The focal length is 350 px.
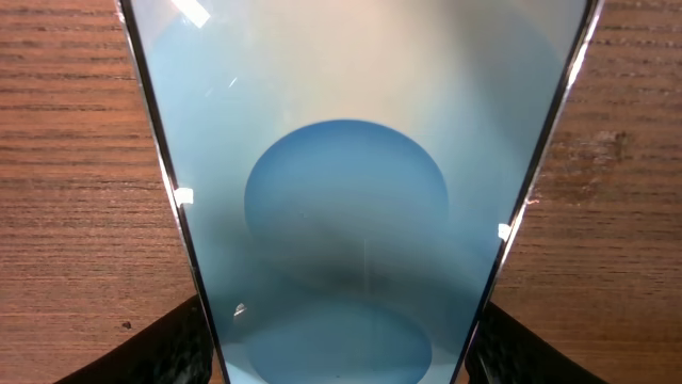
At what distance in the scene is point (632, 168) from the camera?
76mm

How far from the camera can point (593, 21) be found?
0.060 metres

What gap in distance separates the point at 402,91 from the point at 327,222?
0.030 meters

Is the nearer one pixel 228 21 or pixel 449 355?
pixel 228 21

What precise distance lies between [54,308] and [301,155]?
0.302ft

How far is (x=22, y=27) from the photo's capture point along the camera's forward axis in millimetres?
61

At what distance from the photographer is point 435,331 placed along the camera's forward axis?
88 mm

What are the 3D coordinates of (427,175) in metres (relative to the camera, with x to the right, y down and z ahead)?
(0.017, -0.004, 0.068)

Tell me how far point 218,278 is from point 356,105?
51mm

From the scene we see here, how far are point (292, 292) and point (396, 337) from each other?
3.0 centimetres

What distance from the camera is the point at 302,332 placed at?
0.087 meters

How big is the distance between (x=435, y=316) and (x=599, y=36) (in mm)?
68

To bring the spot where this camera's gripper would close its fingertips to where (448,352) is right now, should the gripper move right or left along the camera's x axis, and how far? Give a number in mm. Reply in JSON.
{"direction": "right", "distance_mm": 30}

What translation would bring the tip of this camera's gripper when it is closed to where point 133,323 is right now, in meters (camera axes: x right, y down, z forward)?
(-0.062, 0.006, 0.008)

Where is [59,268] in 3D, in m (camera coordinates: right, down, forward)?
(-0.075, 0.020, 0.091)

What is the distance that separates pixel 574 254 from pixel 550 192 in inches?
0.90

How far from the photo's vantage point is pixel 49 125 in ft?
0.230

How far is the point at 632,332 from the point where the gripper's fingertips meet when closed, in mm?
92

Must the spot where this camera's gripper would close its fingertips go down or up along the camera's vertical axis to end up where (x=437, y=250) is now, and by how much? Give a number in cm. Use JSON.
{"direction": "up", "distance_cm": 2.1}

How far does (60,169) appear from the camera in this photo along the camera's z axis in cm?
7.5

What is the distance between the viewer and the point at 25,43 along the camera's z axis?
62 mm

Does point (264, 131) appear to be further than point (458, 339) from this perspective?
No

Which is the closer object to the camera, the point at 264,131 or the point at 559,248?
the point at 264,131

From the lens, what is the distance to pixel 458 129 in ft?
0.213

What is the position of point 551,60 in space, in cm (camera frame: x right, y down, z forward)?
(3.7, -2.4, 6.1)
